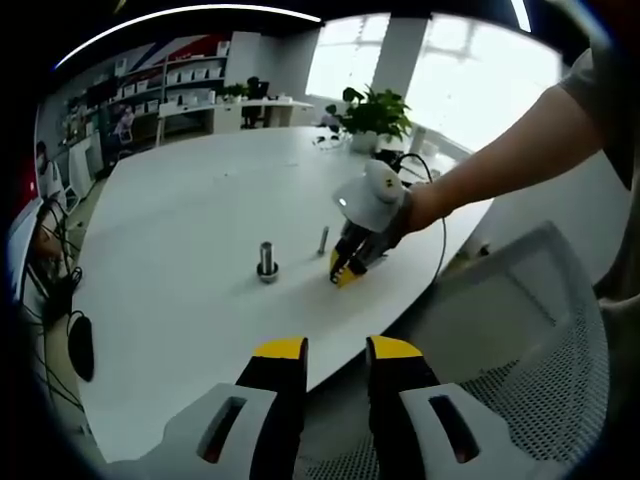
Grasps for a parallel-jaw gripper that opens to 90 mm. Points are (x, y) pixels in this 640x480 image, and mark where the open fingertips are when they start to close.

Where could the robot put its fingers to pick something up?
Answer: [[247, 260], [287, 260]]

